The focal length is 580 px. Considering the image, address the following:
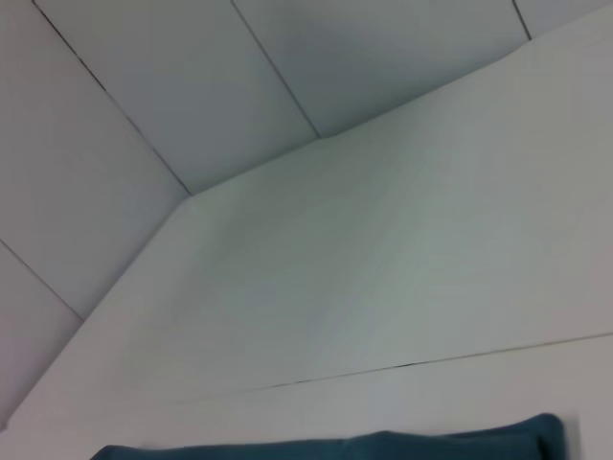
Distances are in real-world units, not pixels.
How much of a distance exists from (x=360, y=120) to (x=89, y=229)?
0.546m

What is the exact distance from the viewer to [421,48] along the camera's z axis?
35.92 inches

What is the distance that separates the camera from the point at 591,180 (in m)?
0.526

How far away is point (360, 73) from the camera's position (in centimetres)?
97.0

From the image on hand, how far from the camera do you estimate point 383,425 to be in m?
0.440

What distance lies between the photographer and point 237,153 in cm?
116.7

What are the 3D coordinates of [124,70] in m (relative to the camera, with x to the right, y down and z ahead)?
(-0.359, -0.311, 1.124)

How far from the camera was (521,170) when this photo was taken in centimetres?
60.4

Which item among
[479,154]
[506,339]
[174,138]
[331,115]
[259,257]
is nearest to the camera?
[506,339]

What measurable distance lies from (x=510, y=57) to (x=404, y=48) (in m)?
0.160

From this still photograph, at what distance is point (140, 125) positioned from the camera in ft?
3.941

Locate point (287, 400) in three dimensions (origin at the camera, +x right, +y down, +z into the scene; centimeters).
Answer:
(-2.2, 15.3, 53.0)

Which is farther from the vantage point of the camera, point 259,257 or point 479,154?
point 259,257

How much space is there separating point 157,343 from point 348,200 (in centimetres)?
32.3

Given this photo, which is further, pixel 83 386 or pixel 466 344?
pixel 83 386

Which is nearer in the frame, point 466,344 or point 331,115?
point 466,344

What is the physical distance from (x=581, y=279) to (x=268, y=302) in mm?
365

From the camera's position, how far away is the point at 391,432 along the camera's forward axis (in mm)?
423

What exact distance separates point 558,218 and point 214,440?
1.222 feet

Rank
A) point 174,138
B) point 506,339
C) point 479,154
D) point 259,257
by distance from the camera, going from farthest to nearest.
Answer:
point 174,138 → point 259,257 → point 479,154 → point 506,339

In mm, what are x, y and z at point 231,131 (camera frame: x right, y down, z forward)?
(-158, -197, 1137)

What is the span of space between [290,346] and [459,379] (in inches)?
8.23

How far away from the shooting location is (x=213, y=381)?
0.631 metres
